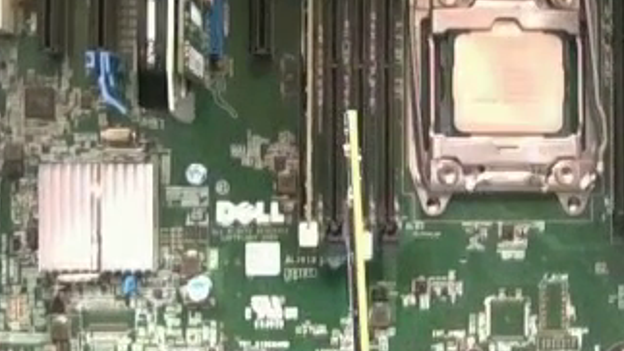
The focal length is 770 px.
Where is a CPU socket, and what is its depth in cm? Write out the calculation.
Pixel: (505, 103)
Edge pixels: (414, 84), (595, 84)
Size in pixels = 595 - 414 = 181 px
Physical size ~ 7.2 cm
Distance = focal length * physical size / size in pixels = 770 * 7.2 / 181 = 30.6 cm
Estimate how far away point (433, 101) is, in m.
0.297
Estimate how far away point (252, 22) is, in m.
0.293
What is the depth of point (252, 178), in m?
0.301
